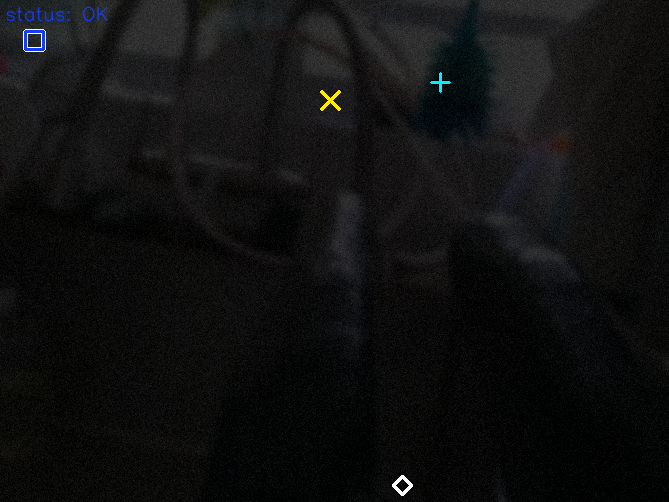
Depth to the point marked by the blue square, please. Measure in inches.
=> Roughly 23.5 inches
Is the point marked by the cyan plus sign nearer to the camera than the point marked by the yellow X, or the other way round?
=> The point marked by the cyan plus sign
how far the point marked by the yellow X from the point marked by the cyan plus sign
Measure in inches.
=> Roughly 9.1 inches
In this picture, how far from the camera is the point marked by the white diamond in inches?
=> Roughly 22.1 inches
